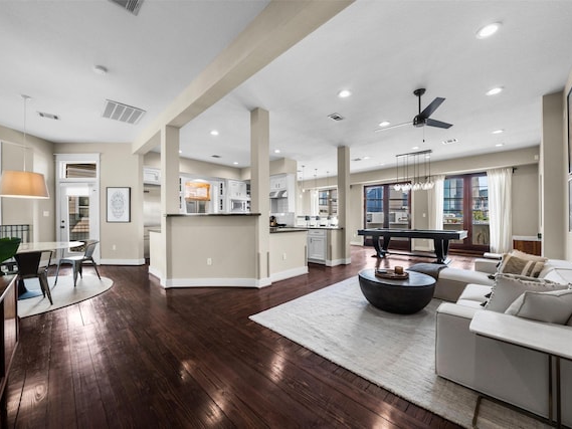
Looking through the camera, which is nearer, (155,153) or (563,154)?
(563,154)

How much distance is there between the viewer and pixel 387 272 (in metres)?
3.06

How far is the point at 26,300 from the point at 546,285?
5.61 m

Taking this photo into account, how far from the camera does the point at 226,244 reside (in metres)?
4.10

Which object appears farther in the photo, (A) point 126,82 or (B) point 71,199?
(B) point 71,199

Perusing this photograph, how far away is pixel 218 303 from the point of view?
3321 millimetres

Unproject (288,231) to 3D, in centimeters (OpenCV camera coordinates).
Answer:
(4, 32, 468)

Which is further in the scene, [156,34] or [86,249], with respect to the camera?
[86,249]

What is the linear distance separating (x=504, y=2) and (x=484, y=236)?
726cm

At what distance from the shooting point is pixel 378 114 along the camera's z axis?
13.7ft

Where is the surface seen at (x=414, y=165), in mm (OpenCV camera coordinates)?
(4155, -1587, 8009)

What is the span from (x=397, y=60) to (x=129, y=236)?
6.31 metres

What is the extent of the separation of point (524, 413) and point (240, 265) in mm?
3403

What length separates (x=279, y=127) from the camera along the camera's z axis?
4.79m

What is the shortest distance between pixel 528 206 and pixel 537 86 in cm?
480

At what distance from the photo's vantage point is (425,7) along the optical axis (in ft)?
6.62

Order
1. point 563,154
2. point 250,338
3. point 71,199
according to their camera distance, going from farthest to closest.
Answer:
1. point 71,199
2. point 563,154
3. point 250,338

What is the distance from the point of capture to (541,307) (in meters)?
1.46

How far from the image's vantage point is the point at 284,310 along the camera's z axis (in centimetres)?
303

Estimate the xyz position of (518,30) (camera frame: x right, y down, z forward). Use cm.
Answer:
(212, -168, 227)

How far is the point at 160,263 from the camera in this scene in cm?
452

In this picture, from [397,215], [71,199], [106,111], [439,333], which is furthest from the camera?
[397,215]

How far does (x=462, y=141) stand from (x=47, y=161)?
9.42m
